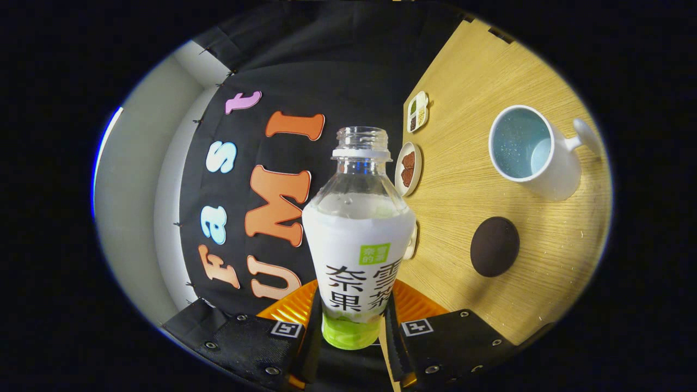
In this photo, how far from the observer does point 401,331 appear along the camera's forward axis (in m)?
0.060

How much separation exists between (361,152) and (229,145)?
2.954 feet

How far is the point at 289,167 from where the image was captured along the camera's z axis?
0.672m

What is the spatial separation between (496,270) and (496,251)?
1.20 inches

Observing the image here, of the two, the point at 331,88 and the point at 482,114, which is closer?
the point at 482,114

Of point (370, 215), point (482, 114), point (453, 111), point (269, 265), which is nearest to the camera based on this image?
point (370, 215)

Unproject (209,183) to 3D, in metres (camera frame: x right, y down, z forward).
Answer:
(-0.720, -0.111, 0.667)

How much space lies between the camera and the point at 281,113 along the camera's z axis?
677 millimetres

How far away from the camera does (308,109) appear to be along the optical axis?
682 millimetres

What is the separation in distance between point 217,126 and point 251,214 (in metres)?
0.636

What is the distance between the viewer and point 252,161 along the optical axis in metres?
0.669

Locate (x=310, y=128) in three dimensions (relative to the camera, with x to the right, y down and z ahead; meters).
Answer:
(-0.185, -0.365, 0.681)

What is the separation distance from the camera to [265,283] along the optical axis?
0.659 meters

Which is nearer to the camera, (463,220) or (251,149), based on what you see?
(463,220)

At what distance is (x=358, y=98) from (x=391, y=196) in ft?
2.697

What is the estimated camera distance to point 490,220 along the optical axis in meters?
0.203

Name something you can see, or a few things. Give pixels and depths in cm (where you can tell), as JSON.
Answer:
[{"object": "white cup", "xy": [525, 147]}, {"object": "dark round coaster", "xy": [494, 246], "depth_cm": 18.1}, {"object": "divided dish", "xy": [417, 111], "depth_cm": 53.0}, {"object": "wooden table", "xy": [468, 179], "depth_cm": 28.1}, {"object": "clear bottle", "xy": [356, 239]}, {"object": "small white dish", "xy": [408, 167], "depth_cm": 54.4}]

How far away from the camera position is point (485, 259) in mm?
188
